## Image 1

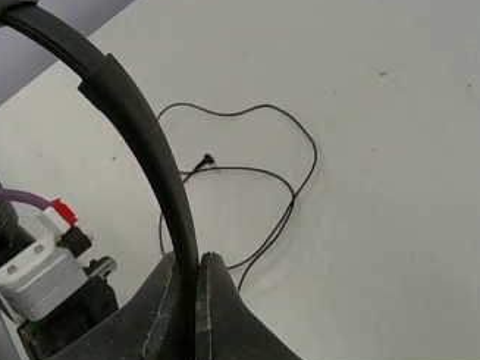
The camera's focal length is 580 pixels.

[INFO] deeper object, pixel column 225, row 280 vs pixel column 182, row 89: pixel column 182, row 89
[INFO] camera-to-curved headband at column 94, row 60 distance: 11 cm
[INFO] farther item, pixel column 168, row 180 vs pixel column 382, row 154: pixel column 382, row 154
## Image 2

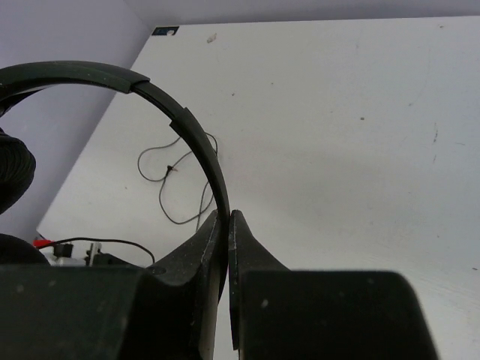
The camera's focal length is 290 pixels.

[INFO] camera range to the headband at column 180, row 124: 11 cm
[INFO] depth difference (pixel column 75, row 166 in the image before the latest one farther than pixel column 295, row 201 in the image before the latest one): 14 cm
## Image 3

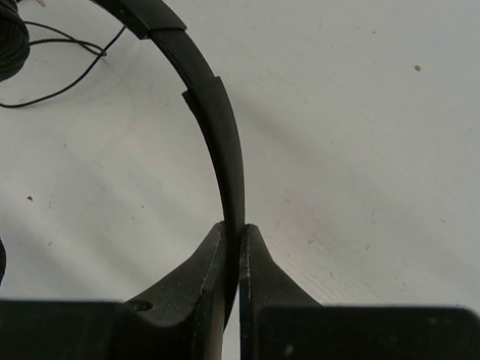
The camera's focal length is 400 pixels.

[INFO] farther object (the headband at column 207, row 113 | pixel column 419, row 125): pixel column 419, row 125
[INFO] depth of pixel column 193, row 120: 37 cm
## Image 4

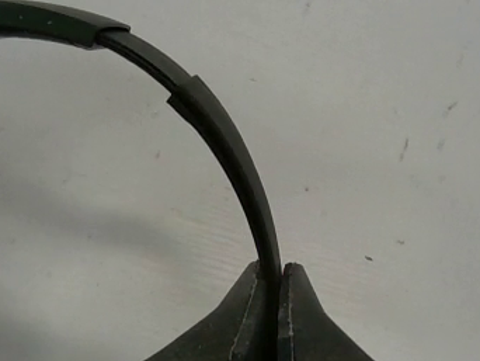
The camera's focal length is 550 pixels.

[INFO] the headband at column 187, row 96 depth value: 12 cm
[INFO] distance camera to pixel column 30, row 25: 12 cm
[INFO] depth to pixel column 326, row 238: 30 cm
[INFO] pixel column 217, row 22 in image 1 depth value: 79 cm
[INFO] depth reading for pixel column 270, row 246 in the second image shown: 48 cm
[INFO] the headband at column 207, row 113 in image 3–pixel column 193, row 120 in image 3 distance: 26 cm
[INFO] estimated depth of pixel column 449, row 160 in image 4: 32 cm
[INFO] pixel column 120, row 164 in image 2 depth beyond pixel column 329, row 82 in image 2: 18 cm
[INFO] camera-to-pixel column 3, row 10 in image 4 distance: 12 cm
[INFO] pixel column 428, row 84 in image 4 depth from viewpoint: 33 cm
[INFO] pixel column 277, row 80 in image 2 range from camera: 61 cm
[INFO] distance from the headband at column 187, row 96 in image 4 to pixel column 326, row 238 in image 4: 19 cm
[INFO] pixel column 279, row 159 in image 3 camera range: 35 cm
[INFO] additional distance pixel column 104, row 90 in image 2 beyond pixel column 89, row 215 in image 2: 16 cm
